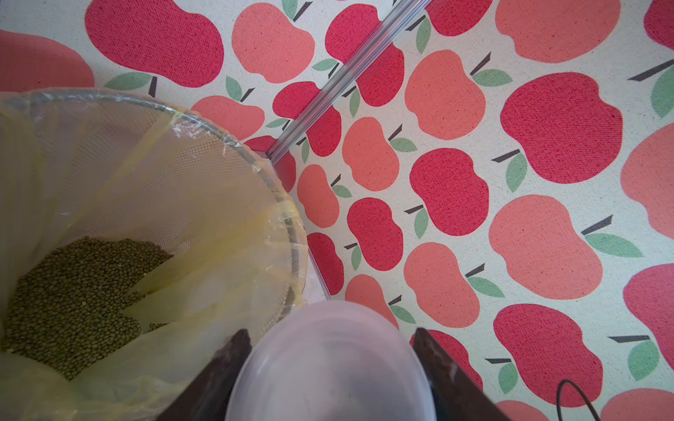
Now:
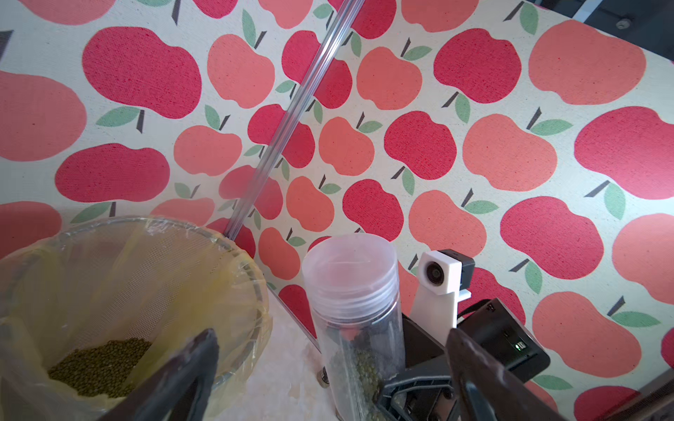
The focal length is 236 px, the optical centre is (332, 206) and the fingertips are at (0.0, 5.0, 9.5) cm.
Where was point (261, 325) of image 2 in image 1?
[291, 314]
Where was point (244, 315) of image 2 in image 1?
[272, 290]
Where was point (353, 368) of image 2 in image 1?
out of view
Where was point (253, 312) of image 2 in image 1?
[283, 290]
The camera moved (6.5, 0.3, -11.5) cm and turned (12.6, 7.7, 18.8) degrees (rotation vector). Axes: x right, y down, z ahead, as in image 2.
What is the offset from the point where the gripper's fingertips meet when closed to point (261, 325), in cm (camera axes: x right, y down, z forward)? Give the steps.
Same point in image 1: (291, 314)
Lens distortion: small
With the camera's turn undone = (291, 314) rotated by (-12.6, -7.7, -18.8) degrees = (303, 403)
Shift in y = 403 − 325 = 78 px
Pixels from centre = 403 − 206 = 197 px
Depth = (focal length × move down − pixels from centre × move ahead) / shift = (236 × 0.3 − 197 × (-11.5)) / 78 = (70.8 − (-2265.5)) / 78 = 2336.3 / 78 = 30.0 cm
Right of the camera ≈ -9.0 cm
Down from the camera ≈ 14.2 cm
From the fingertips = (right, down, depth) − fingertips = (-9.0, 14.2, 30.0) − (0.0, 5.0, 9.5) = (-9.0, 9.2, 20.5) cm
Is that point where the fingertips would close? no
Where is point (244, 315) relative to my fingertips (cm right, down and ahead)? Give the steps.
Same point in image 1: (272, 290)
Lens distortion: small
With the camera's turn undone = (272, 290) rotated by (-12.6, -7.7, -18.8) degrees = (273, 383)
Shift in y = 383 − 315 = 68 px
Pixels from centre = 383 − 206 = 177 px
Depth = (focal length × move down − pixels from centre × move ahead) / shift = (236 × 0.3 − 177 × (-11.5)) / 68 = (70.8 − (-2035.5)) / 68 = 2106.3 / 68 = 31.0 cm
Right of the camera ≈ -11.5 cm
Down from the camera ≈ 13.5 cm
From the fingertips = (right, down, depth) − fingertips = (-11.5, 13.5, 31.0) − (0.0, 5.0, 9.5) = (-11.5, 8.5, 21.5) cm
Is that point where the fingertips would close? no
